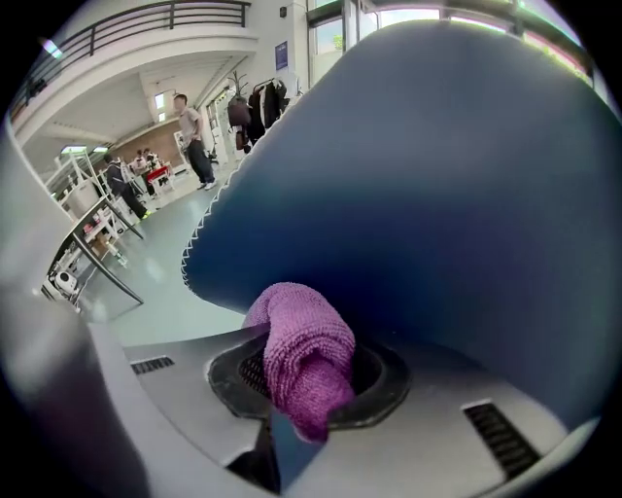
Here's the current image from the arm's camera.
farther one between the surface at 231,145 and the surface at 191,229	The surface at 231,145
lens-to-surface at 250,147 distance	2.1 metres
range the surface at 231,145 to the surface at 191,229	2.5 metres
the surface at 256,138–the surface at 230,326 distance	2.6 metres
